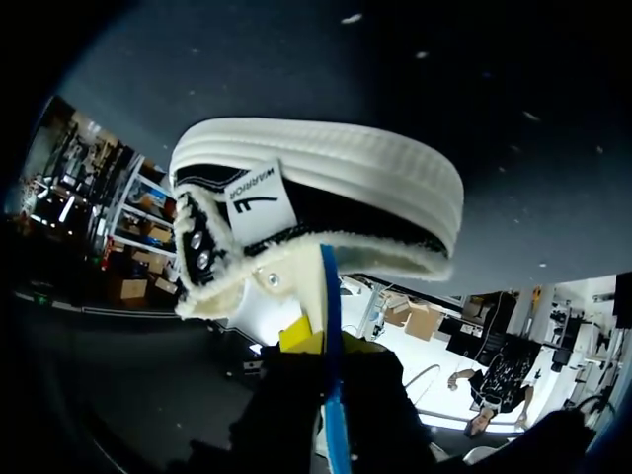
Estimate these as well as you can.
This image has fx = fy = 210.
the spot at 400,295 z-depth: 1.480 m
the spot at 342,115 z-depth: 0.077 m
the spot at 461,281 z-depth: 0.273 m
